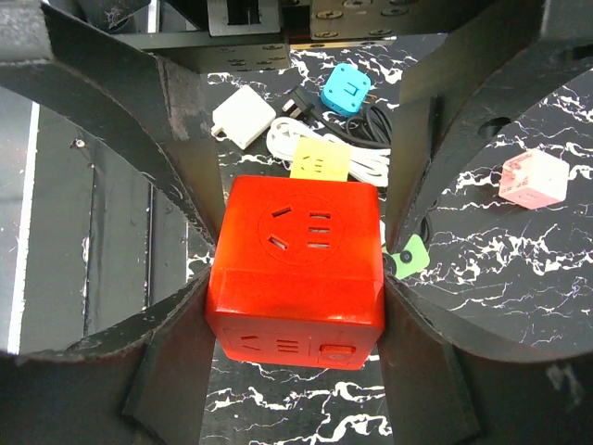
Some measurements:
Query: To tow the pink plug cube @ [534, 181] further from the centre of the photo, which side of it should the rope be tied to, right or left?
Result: right
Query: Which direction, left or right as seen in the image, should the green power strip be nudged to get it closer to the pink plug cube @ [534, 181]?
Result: right
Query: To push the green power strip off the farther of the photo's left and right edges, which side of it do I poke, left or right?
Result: right
